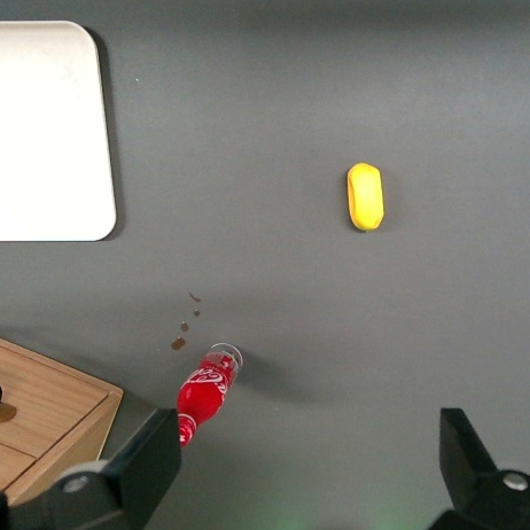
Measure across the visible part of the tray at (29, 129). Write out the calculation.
Real span: about 27.3 cm
Edges: (40, 22), (40, 241)
Span in pixels = 241 - 22 = 219 px
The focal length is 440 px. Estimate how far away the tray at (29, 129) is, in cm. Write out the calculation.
Distance from the camera = focal length * real span / span in pixels = 440 * 27.3 / 219 = 54.8 cm
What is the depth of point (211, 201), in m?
0.582
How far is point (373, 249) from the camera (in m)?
0.594
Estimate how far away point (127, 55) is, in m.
0.542
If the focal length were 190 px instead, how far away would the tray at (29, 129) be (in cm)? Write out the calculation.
Distance from the camera = focal length * real span / span in pixels = 190 * 27.3 / 219 = 23.7 cm
